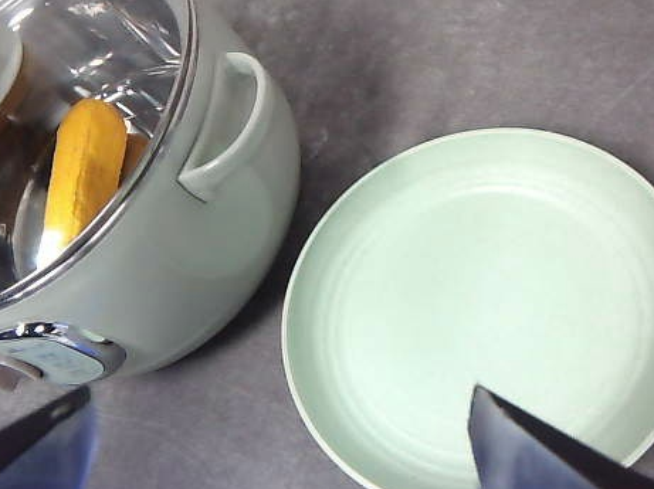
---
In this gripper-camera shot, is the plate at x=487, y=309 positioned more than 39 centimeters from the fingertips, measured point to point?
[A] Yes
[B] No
B
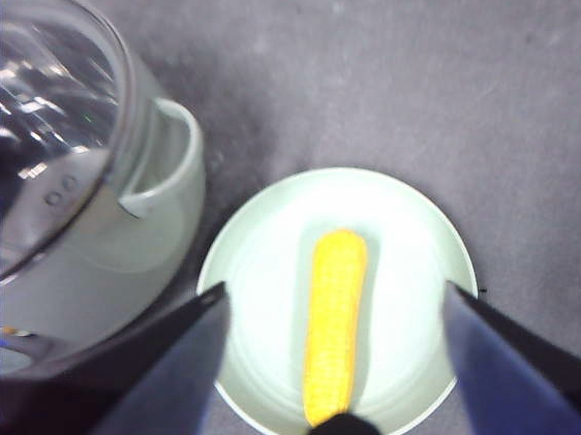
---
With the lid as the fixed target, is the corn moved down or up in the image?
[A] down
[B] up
B
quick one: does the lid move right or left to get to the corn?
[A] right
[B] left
A
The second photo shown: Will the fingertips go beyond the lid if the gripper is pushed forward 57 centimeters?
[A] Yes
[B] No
A
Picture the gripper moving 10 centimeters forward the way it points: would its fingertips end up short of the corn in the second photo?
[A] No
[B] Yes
B
